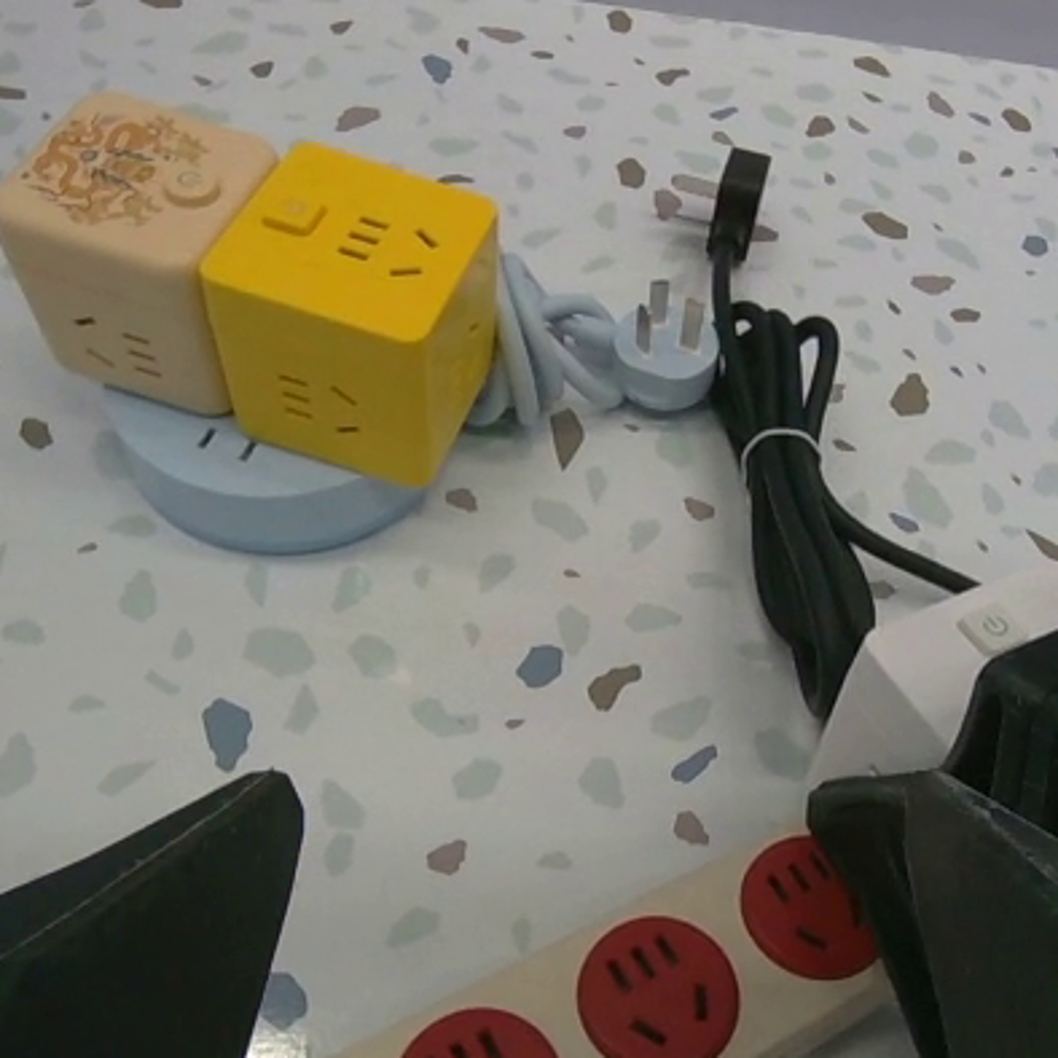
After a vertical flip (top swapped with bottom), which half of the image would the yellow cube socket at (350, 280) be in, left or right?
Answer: left
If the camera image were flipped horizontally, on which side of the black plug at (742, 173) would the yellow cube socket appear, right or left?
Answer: right
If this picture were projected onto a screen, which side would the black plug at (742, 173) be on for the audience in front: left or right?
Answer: right
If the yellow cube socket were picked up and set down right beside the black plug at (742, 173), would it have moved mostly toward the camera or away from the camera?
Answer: away from the camera
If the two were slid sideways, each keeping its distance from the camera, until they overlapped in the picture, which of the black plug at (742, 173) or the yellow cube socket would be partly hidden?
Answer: the black plug
